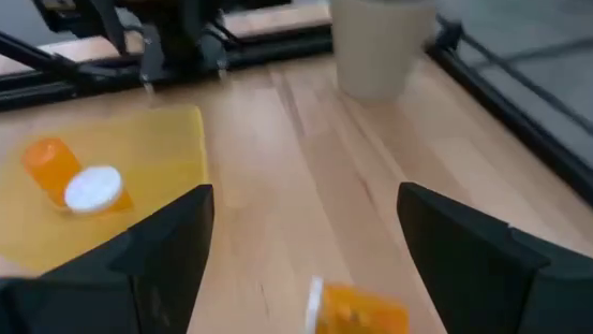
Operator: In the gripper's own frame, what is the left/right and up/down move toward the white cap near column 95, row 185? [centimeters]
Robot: To line the gripper up with the white cap near column 95, row 185 in its own frame, it should move 16.6 centimeters to the left and 8.1 centimeters down.
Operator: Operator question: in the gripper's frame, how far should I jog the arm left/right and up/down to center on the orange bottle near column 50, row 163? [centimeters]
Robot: The gripper should go 22.3 centimeters to the left and 7.6 centimeters down.
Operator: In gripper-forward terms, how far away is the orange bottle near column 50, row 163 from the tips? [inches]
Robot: It's 7.8 inches.
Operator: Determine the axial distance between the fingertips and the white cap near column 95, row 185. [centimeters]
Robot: Close to 16.6 centimeters.
